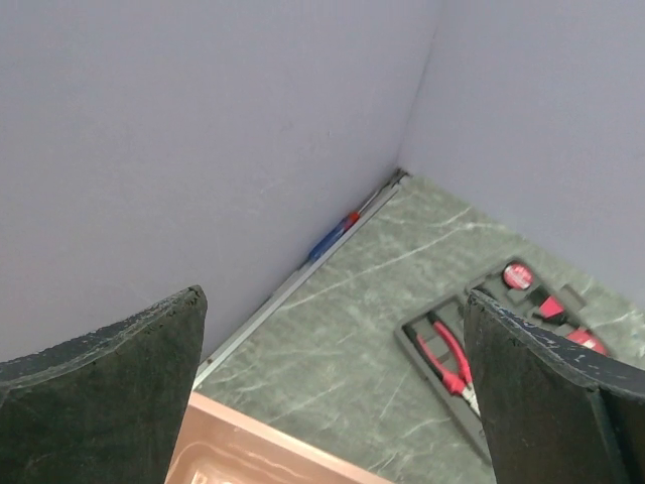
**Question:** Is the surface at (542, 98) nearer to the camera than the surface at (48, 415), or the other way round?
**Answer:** The surface at (48, 415)

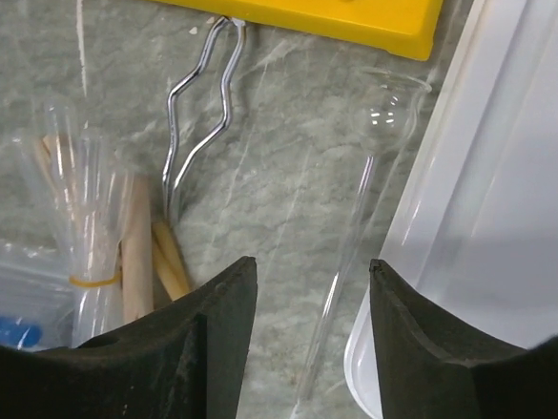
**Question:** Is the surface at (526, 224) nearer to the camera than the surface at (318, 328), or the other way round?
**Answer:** The surface at (526, 224)

